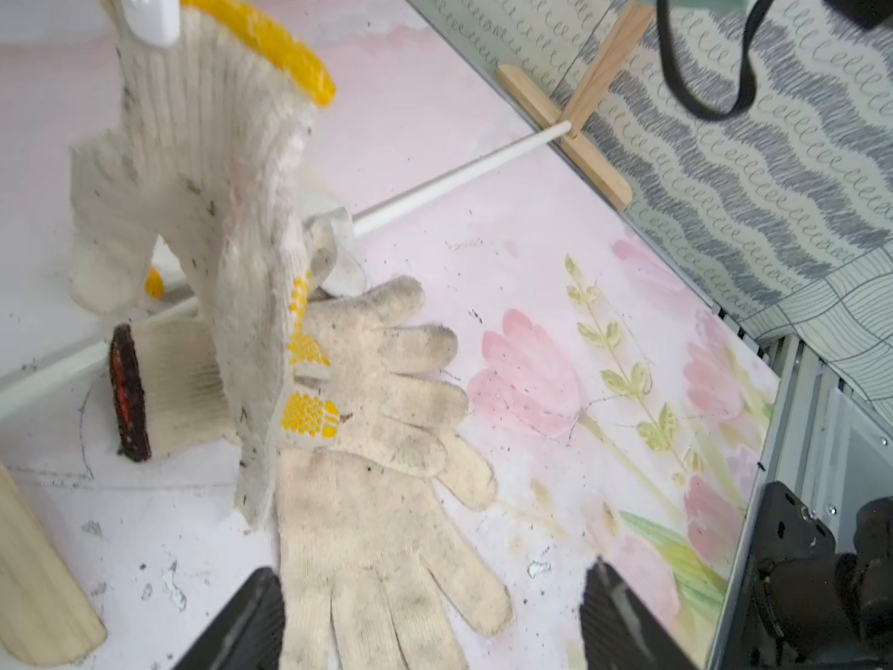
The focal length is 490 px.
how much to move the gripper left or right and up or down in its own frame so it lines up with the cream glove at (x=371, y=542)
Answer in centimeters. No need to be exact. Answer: Go 4 cm to the left and 16 cm down.
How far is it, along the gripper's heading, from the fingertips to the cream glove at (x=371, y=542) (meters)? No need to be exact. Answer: 0.14 m more.
